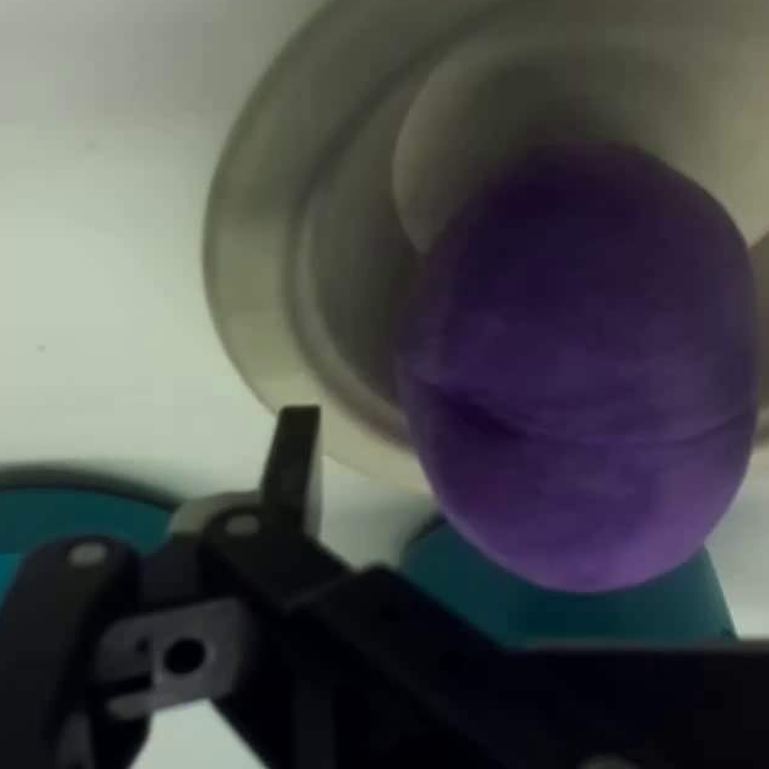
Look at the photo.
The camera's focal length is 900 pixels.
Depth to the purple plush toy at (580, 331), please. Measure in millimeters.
143 mm.
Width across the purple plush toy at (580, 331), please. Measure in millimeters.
61 mm.
